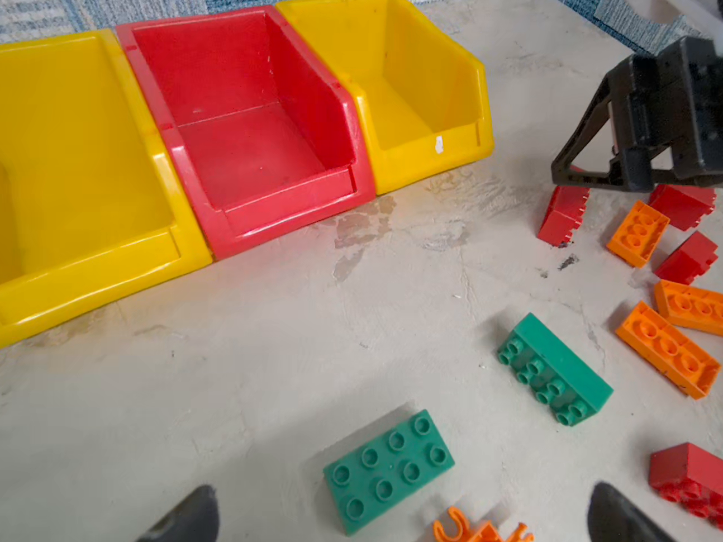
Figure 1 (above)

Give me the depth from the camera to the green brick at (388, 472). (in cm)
About 19.5 centimeters.
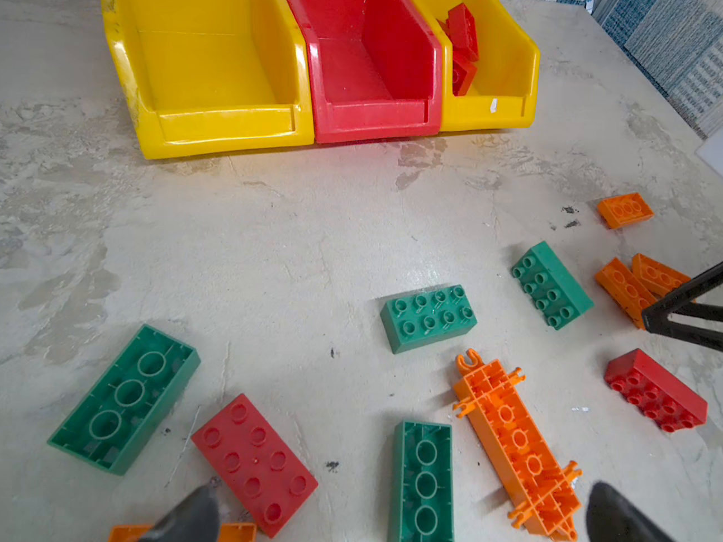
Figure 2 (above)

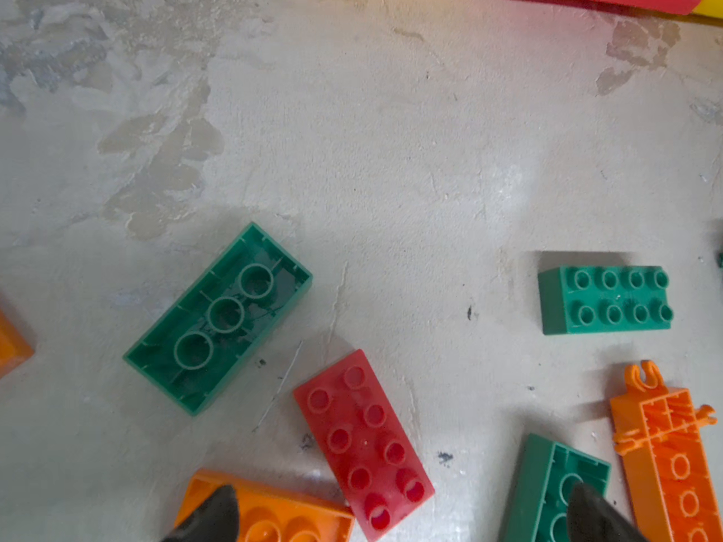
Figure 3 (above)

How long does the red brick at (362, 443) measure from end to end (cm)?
About 6.4 centimeters.
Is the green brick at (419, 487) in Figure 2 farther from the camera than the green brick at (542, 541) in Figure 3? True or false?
True.
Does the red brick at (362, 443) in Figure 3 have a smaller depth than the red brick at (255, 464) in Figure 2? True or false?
True.
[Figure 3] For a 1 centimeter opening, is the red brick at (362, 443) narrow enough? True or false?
False.
